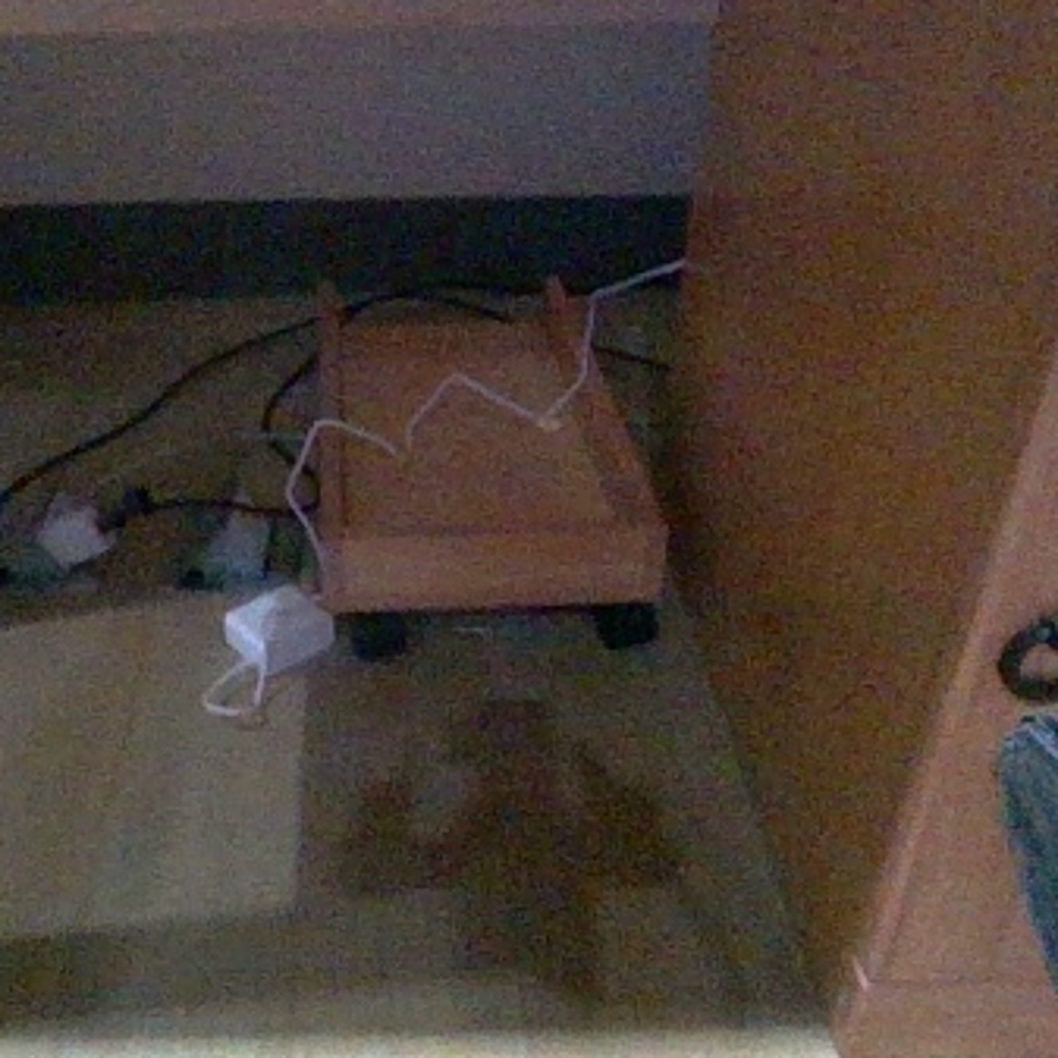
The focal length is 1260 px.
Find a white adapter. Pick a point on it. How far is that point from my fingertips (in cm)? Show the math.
Where the fingertips would meet: at (476, 760), depth ≈ 10.0 cm
White adapter: at (274, 629), depth ≈ 94.7 cm
Ahead = object depth - fingertip depth = 94.7 - 10.0 = 84.7 cm
Right of the fingertips ≈ -8.6 cm
Down from the fingertips ≈ 9.1 cm
Total distance = √(ahead² + right² + down²) = √(84.7² + (-8.6)² + 9.1²) = 85.6 cm
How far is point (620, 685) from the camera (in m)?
0.930
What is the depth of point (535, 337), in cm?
130.0
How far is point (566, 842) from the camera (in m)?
0.802
